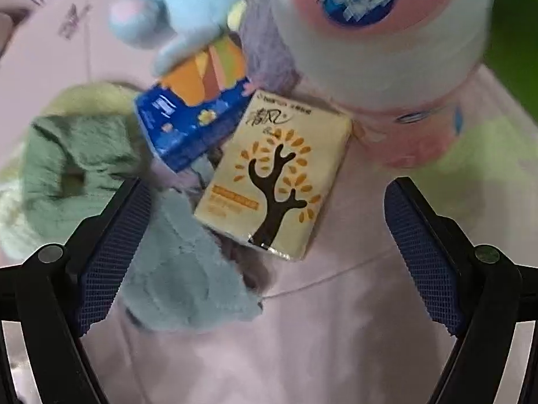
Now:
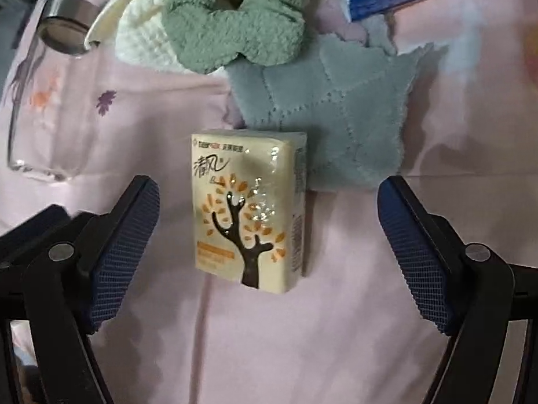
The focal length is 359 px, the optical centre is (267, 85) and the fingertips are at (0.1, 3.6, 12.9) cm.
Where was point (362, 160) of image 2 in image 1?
[220, 299]
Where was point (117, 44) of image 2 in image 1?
[2, 243]
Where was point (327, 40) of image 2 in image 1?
[166, 196]
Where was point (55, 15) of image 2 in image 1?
out of view
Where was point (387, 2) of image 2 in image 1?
[202, 146]
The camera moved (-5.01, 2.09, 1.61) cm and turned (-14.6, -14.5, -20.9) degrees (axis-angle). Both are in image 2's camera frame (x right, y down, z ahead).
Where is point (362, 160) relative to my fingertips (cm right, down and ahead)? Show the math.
In image 1: (220, 299)
Lens distortion: too large to triangulate
Depth by eye ≈ 14.8 cm
Right of the camera ≈ 4.1 cm
Down from the camera ≈ 3.2 cm
Offset = (right, down, depth) − fingertips = (4.1, 3.2, 14.8) − (0.1, 3.6, 12.9) = (4.0, -0.4, 1.9) cm
Between the fingers? no
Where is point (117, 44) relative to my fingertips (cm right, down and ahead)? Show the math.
In image 1: (2, 243)
Lens distortion: too large to triangulate
Depth by eye ≈ 22.0 cm
Right of the camera ≈ -9.9 cm
Down from the camera ≈ -2.7 cm
Offset = (right, down, depth) − fingertips = (-9.9, -2.7, 22.0) − (0.1, 3.6, 12.9) = (-10.0, -6.3, 9.1) cm
Between the fingers? no
